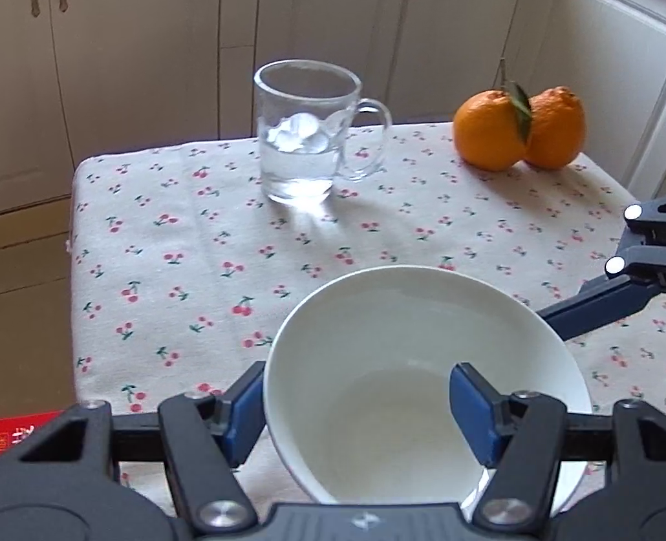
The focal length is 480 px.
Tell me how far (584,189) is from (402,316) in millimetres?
393

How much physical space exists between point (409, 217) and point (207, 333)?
7.50 inches

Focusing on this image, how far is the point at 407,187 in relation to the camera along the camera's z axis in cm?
41.8

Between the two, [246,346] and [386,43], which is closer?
[246,346]

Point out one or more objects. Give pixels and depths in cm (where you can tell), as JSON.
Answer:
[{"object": "glass mug", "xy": [306, 134]}, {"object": "bench", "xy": [190, 238], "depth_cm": 34.1}, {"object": "white bowl", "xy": [423, 380], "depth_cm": 18.1}]

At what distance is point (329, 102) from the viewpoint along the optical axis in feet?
1.04

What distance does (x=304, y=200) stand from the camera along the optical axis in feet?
1.26

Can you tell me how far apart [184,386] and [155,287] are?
0.08 meters

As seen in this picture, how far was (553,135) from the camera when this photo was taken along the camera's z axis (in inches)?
17.69

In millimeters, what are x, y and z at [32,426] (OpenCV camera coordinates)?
(-184, 95, 241)

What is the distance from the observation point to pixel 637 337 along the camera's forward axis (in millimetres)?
317

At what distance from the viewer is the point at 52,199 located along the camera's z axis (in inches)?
41.16

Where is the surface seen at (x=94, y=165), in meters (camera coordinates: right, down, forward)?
(-0.219, -0.094, 0.394)

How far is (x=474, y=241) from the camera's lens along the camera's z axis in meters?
0.38

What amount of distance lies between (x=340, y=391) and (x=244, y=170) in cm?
28.5

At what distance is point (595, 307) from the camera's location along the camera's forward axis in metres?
0.16

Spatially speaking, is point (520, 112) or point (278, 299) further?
point (520, 112)

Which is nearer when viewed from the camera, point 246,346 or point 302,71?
point 246,346
